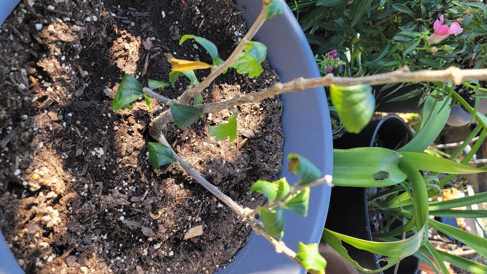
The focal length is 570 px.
Q1. Can you tell how far the small green leaf cluster at x=286, y=195 is from the camera? Answer in centimetres.
A1. 52.4

Q2. How far should the jaws open to grab the small green leaf cluster at x=286, y=195? Answer in centimetres.
A2. 5.3

Q3. What's the camera depth reading for the strap-shaped green leaf at x=474, y=267? Answer in centimetres.
A3. 85.9

Q4. What's your best estimate of how long the yellow leaf at x=185, y=64 is? Answer in centimetres.
A4. 4.1

